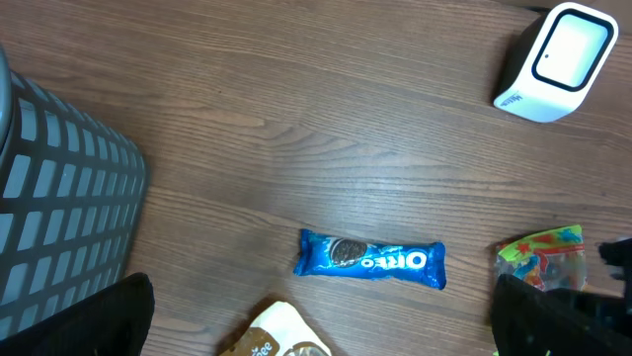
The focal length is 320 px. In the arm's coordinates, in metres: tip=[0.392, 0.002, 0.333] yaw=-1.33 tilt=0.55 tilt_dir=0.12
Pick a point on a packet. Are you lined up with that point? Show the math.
Packet: at (334, 256)
Where the gripper would land: (298, 225)
Offset right in the picture ≈ 0.044 m
Offset up in the picture ≈ -0.035 m
Picture right, in the arm's axes = (cos(yaw), sin(yaw)) = (cos(-1.33), sin(-1.33)) = (0.238, -0.971)
Picture up, in the arm's axes = (-sin(yaw), cos(yaw)) = (0.971, 0.238)
Move = offset right × picture right + offset up × picture up = 0.044 × (0.238, -0.971) + (-0.035) × (0.971, 0.238) = (-0.024, -0.051) m
Goal = tip + move = (0.392, 0.002) + (-0.024, -0.051) = (0.368, -0.049) m
Length of the move = √((-0.024)² + (-0.051)²) = 0.056 m
Lined up (within 0.02 m)? 0.056 ≥ 0.02, so no
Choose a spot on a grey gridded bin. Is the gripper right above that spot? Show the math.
Grey gridded bin: at (73, 171)
Where the gripper would land: (298, 225)
Offset right in the picture ≈ -0.172 m
Offset up in the picture ≈ 0.049 m
Picture right, in the arm's axes = (cos(yaw), sin(yaw)) = (cos(-1.33), sin(-1.33)) = (0.238, -0.971)
Picture up, in the arm's axes = (-sin(yaw), cos(yaw)) = (0.971, 0.238)
Move = offset right × picture right + offset up × picture up = -0.172 × (0.238, -0.971) + 0.049 × (0.971, 0.238) = (0.007, 0.179) m
Goal = tip + move = (0.392, 0.002) + (0.007, 0.179) = (0.399, 0.181) m
Length of the move = √(0.007² + 0.179²) = 0.179 m
Lined up (within 0.02 m)? 0.179 ≥ 0.02, so no
